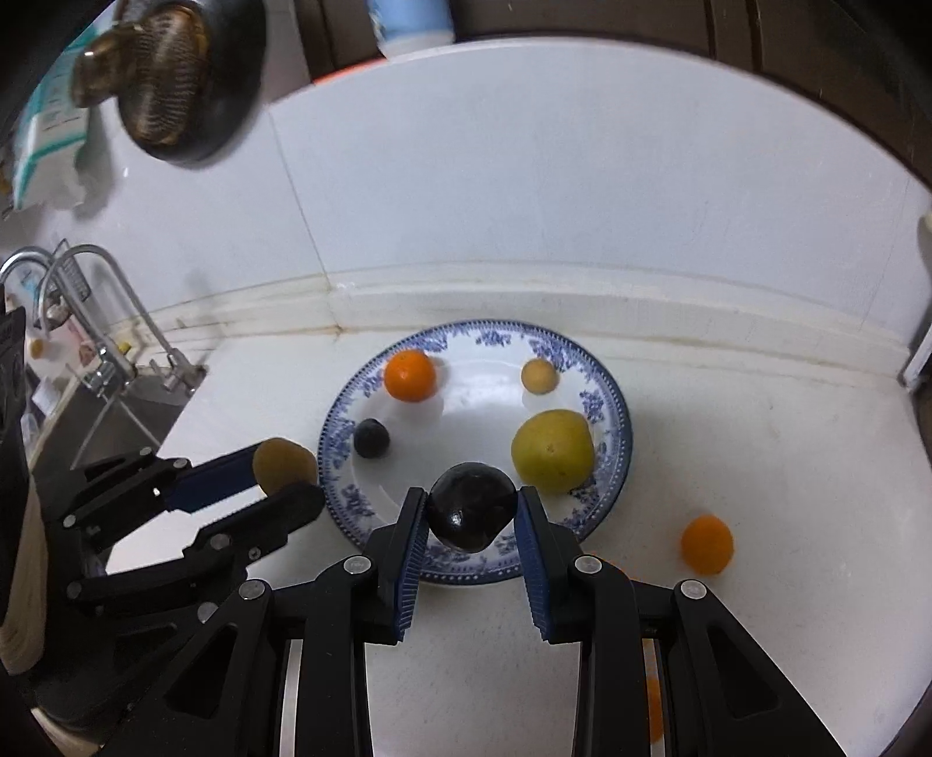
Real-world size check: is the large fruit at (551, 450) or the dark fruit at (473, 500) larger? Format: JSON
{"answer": "large fruit"}

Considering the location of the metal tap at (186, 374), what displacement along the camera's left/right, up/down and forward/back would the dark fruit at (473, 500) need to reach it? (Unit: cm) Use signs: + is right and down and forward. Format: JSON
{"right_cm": -36.5, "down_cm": -6.4, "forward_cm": 24.3}

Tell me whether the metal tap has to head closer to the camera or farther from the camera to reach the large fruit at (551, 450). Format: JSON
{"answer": "closer"}

